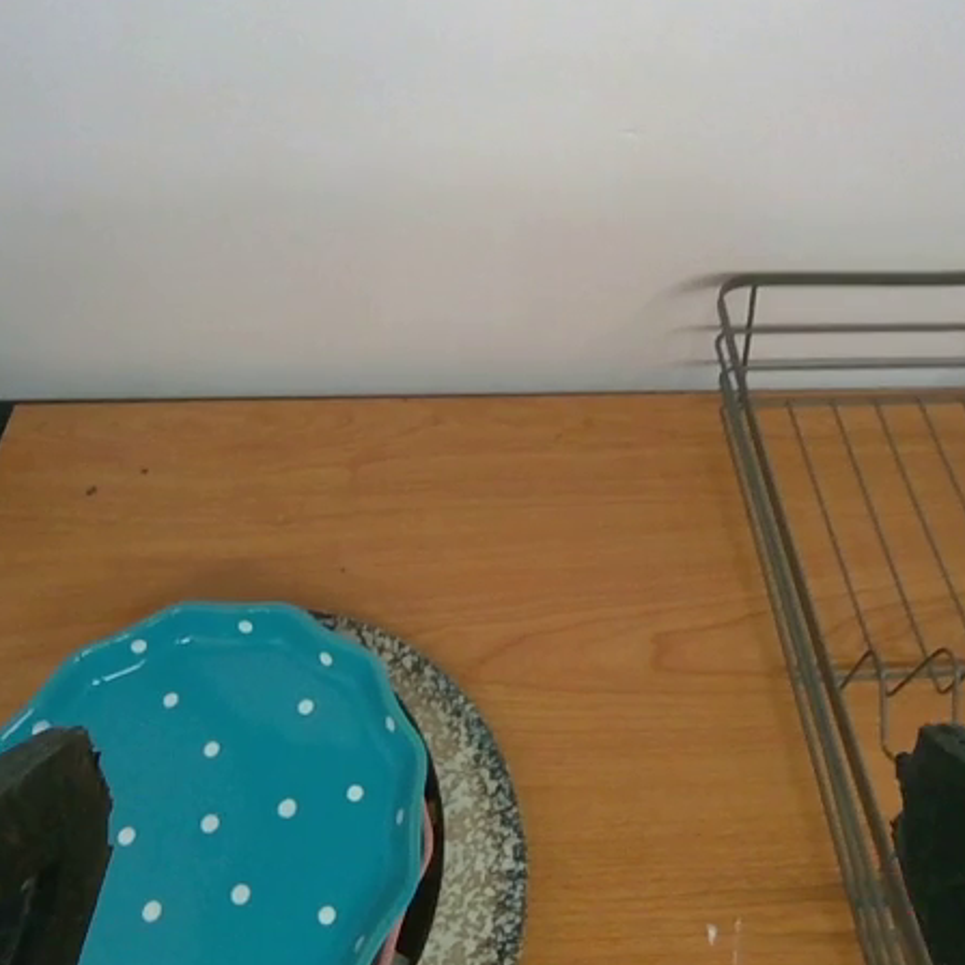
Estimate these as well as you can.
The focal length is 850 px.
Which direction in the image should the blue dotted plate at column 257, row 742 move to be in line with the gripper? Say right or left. right
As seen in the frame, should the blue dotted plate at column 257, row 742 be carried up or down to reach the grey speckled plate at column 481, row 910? down
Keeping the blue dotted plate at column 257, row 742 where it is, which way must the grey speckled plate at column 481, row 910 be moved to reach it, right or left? left
